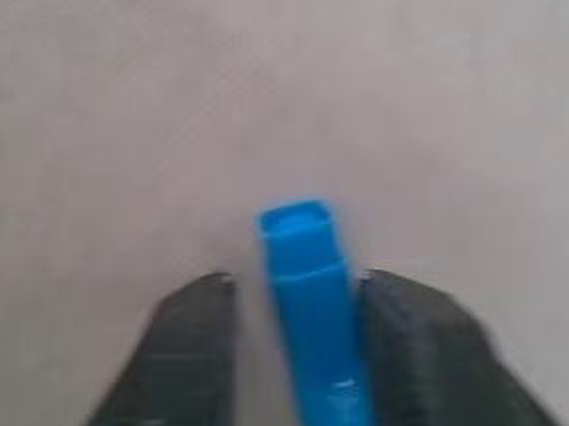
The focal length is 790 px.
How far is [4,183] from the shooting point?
95 millimetres

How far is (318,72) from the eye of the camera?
0.100m

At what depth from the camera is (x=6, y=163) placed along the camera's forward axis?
9.4cm

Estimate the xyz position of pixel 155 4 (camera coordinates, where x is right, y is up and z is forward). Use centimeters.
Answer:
(-1.6, 2.5, 9.4)

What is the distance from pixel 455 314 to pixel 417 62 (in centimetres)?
3.3

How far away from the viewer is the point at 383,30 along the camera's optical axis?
10.0 cm

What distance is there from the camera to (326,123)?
0.101 m

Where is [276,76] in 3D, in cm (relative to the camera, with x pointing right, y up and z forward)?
(-0.1, 1.7, 9.9)

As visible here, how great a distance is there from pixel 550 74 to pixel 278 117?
3.6cm

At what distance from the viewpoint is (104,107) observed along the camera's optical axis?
0.096m

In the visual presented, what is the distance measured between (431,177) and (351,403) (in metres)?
0.032

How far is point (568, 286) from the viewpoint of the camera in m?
0.111

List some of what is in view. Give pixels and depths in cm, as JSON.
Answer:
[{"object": "blue cap", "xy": [310, 325], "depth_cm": 10.4}]

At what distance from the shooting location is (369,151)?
0.103 m
